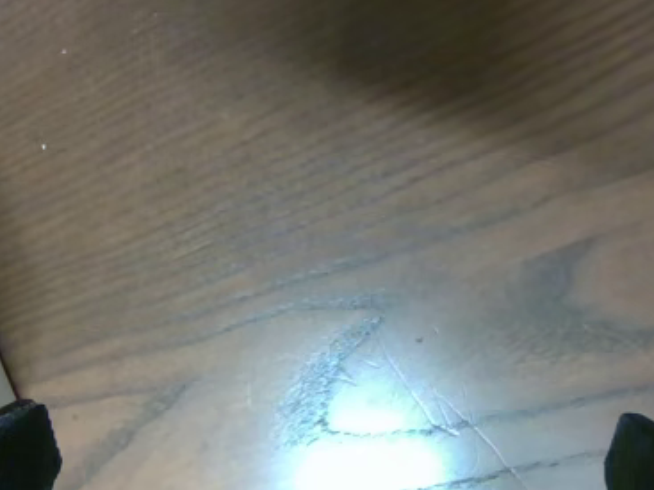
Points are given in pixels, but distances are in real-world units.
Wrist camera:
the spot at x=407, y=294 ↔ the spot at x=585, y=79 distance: 9.5 centimetres
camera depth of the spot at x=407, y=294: 21.2 centimetres
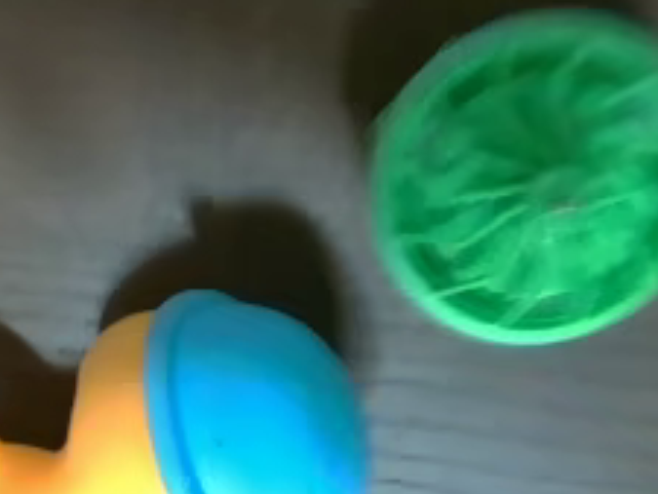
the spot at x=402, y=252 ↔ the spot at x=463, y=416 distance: 4.9 centimetres
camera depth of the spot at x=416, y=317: 18.9 centimetres
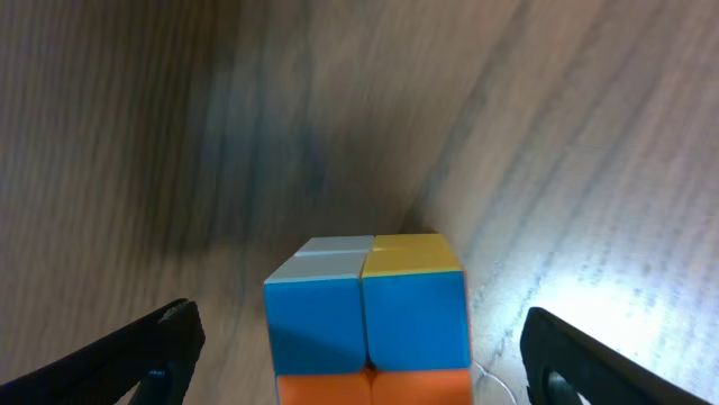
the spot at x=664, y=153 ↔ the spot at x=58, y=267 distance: 23.6 centimetres
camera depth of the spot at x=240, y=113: 13.7 centimetres
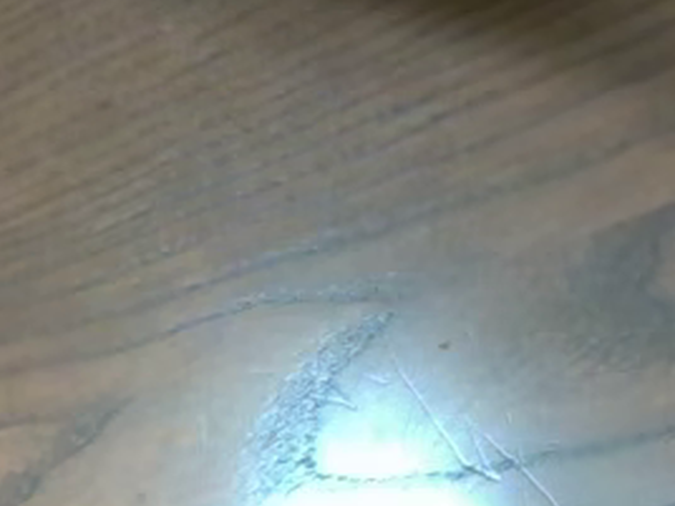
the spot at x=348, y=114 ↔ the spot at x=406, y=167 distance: 2.0 centimetres
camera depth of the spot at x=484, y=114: 20.3 centimetres
